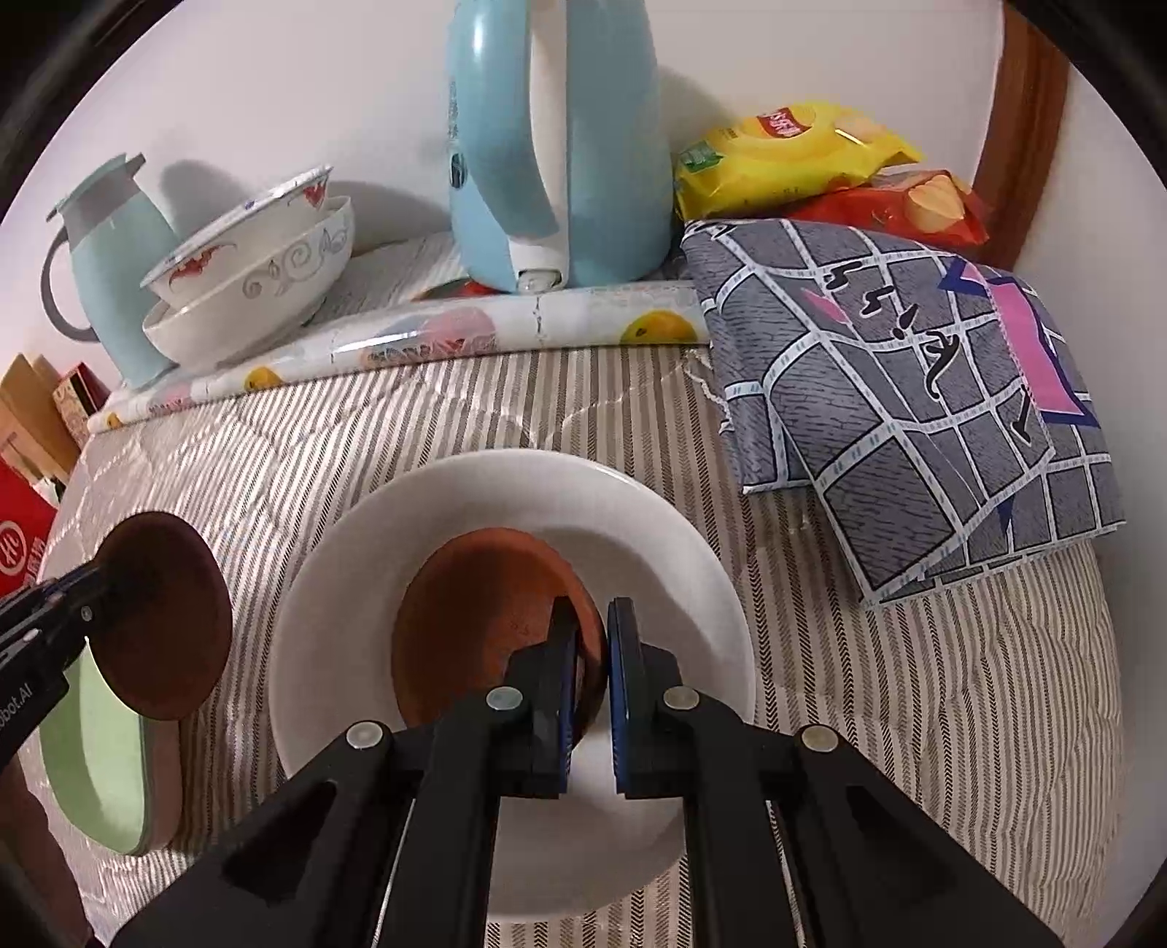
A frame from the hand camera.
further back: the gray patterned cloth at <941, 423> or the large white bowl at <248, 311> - The large white bowl.
